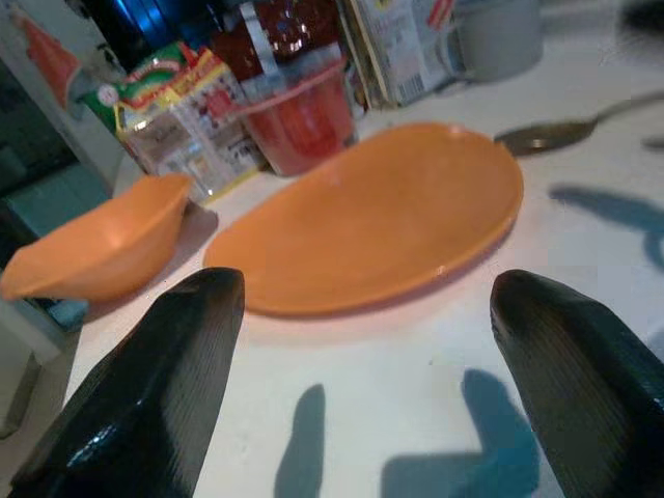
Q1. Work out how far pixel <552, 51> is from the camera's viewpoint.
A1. 450 millimetres

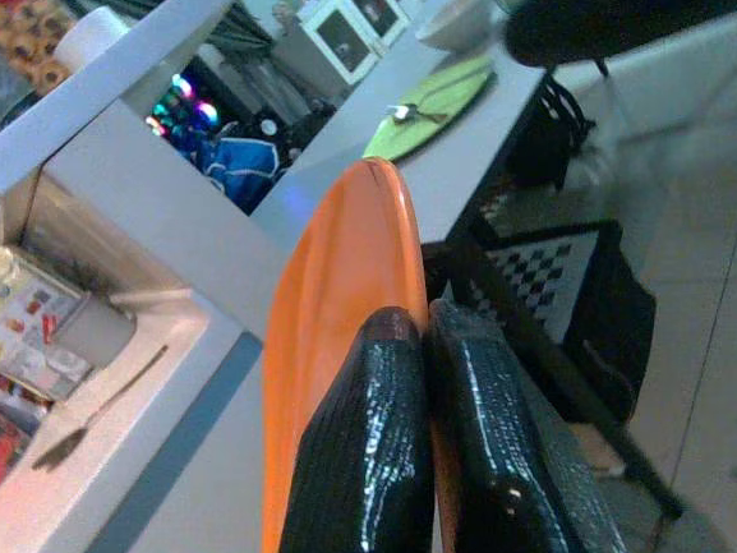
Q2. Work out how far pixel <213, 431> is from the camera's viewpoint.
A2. 540 millimetres

